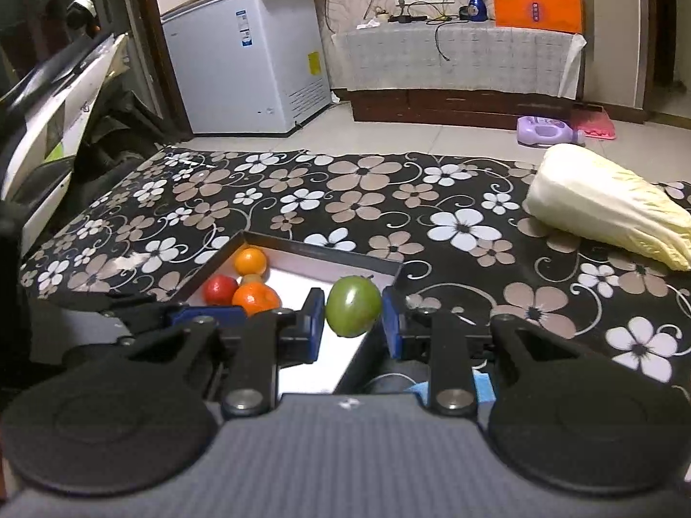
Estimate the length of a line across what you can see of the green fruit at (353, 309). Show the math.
True size ≈ 2.5 cm
Edge pixels: (353, 276), (353, 337)
Size in pixels = 337 - 276 = 61 px
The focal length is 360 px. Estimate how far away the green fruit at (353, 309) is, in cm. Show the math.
Depth = focal length * true size / size in pixels = 360 * 2.5 / 61 = 14.8 cm
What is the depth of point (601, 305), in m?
0.244
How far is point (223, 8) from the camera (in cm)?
158.8
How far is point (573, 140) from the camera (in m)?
1.370
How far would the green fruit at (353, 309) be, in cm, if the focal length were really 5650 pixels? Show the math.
Depth = focal length * true size / size in pixels = 5650 * 2.5 / 61 = 231.6 cm
